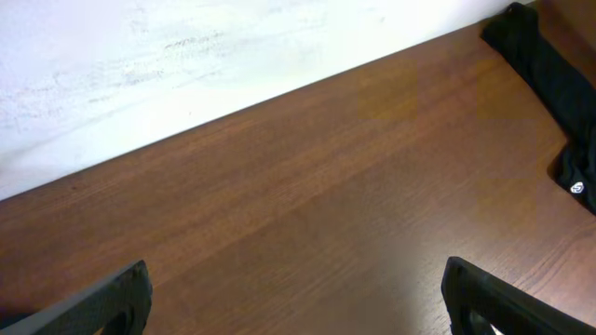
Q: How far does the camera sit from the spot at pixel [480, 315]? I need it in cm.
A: 7.8 cm.
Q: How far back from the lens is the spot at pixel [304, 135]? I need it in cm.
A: 41.3 cm.
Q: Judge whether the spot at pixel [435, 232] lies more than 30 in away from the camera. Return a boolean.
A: False
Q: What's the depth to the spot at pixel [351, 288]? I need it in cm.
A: 35.5 cm.
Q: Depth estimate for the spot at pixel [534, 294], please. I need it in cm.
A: 41.8 cm.
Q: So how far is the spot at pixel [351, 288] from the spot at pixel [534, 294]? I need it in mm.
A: 276 mm.
